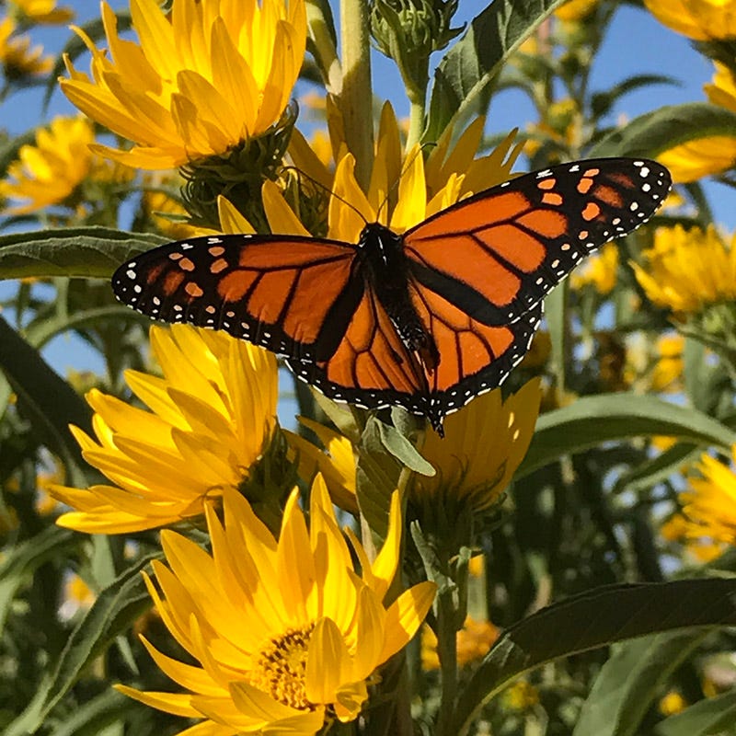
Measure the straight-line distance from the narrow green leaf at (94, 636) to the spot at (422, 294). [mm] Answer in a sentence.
The spot at (422, 294) lies at a distance from the narrow green leaf at (94, 636) of about 94 millimetres.
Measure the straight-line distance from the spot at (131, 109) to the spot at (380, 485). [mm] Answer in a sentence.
The spot at (380, 485) lies at a distance from the spot at (131, 109) of about 83 millimetres.
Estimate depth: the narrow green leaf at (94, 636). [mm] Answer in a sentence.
The depth of the narrow green leaf at (94, 636) is 310 millimetres.
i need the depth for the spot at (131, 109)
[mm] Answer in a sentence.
The depth of the spot at (131, 109) is 290 millimetres.
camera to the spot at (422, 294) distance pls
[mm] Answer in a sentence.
The spot at (422, 294) has a depth from the camera of 312 millimetres.
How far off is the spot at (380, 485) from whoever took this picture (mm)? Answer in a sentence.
The distance between the lens and the spot at (380, 485) is 279 millimetres.
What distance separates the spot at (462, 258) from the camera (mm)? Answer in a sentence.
The depth of the spot at (462, 258) is 308 millimetres.
